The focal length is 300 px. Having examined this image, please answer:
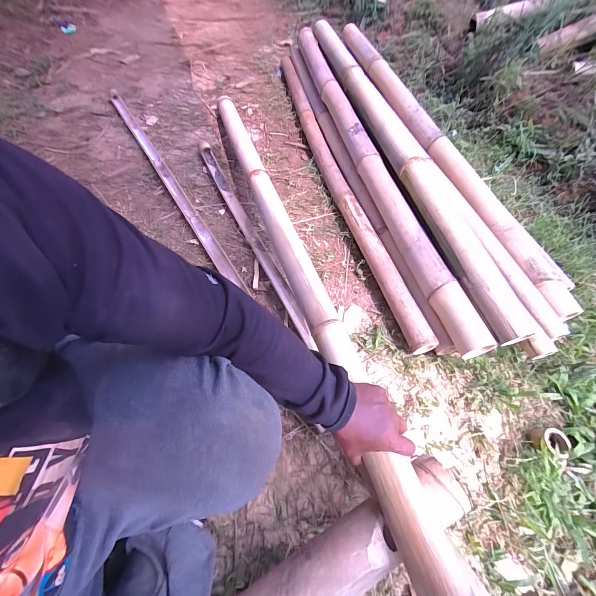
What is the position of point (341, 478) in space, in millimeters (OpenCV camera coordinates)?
(81, 339, 568)

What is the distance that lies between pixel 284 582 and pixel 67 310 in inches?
17.71

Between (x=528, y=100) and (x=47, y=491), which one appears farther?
(x=528, y=100)

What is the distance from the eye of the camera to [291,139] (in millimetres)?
1205

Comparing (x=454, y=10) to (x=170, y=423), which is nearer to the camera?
(x=170, y=423)

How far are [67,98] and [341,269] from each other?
1.531 m

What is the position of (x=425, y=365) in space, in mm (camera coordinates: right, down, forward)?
(295, 155, 700)

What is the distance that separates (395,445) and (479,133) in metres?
1.312

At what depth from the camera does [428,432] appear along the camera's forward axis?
2.018 feet

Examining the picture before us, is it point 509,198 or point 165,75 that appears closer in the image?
point 509,198

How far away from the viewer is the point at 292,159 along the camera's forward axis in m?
1.150

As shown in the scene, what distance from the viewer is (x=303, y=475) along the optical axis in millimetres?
577

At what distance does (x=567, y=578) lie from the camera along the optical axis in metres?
0.523

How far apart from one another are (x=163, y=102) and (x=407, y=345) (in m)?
1.494

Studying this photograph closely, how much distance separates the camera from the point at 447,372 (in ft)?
2.291

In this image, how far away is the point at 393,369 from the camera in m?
0.694

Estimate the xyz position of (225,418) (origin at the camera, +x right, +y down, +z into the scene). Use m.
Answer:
(-0.062, 0.103, 0.254)

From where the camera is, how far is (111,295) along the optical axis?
0.202 m

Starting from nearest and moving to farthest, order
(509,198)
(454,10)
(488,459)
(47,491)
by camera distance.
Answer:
(47,491), (488,459), (509,198), (454,10)

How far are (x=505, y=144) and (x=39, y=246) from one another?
1.467 metres

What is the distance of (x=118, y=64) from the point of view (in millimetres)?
1534

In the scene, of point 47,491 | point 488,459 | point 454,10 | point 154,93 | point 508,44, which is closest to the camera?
point 47,491

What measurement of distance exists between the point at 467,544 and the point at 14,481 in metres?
0.667
